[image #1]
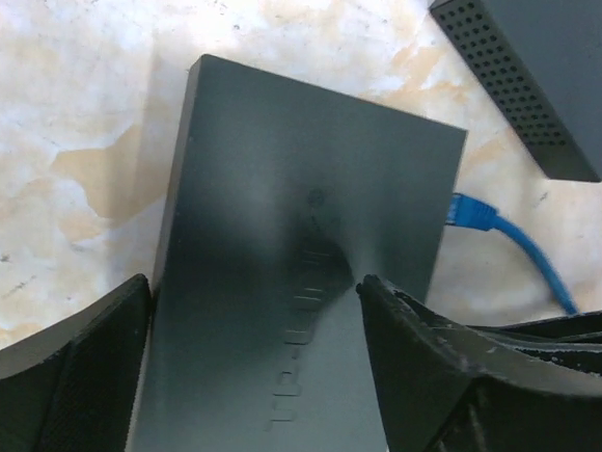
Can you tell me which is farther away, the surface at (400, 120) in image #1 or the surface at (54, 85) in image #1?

The surface at (400, 120) in image #1.

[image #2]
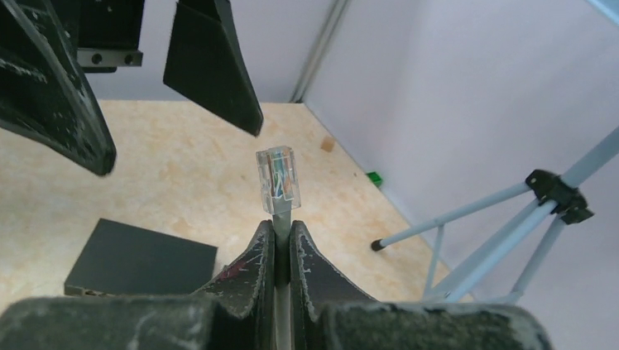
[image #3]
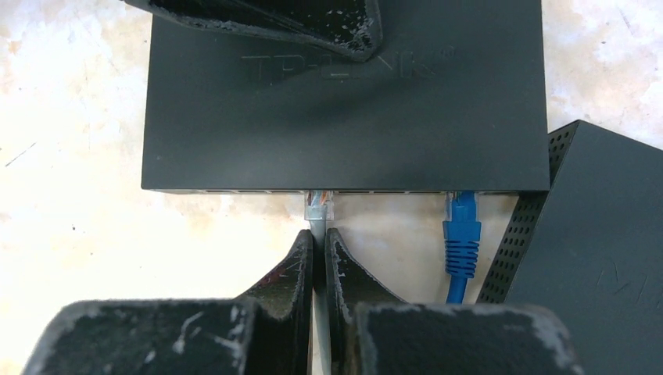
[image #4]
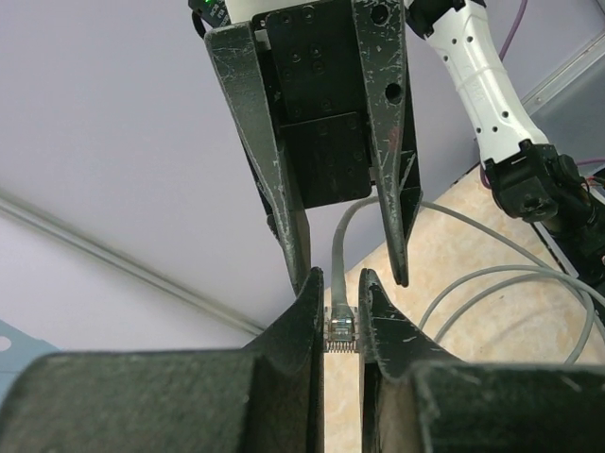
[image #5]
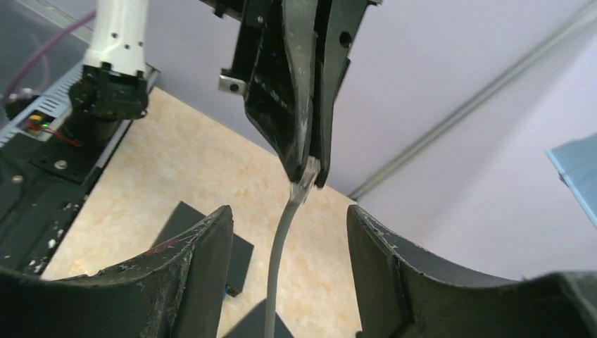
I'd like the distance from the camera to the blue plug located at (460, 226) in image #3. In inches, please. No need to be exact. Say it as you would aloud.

Five inches.

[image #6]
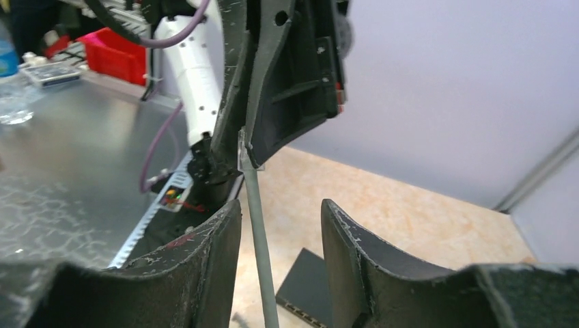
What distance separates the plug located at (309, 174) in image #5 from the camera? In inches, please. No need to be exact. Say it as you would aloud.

Six inches.

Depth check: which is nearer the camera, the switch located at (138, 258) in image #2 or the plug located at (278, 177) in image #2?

The plug.

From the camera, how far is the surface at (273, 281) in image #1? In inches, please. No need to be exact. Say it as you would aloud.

Six inches.

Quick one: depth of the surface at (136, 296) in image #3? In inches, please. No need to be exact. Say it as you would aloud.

Six inches.

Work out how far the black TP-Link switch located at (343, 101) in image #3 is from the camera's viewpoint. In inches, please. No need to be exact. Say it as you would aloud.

Five inches.

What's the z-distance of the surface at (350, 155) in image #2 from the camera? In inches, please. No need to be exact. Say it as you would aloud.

Thirty-six inches.

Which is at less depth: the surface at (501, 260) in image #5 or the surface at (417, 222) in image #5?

The surface at (501, 260) in image #5.

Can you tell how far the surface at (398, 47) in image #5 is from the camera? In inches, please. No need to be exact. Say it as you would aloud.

Thirty inches.

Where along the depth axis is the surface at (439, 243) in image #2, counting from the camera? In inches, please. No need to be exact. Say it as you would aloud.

Twenty-two inches.

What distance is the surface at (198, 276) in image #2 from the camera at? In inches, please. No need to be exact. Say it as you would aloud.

Eighteen inches.

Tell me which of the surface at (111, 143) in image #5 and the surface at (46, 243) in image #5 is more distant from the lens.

The surface at (111, 143) in image #5.

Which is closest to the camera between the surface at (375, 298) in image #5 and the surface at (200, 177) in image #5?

The surface at (375, 298) in image #5.

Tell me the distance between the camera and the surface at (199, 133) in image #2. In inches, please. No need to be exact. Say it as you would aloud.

Twenty-eight inches.

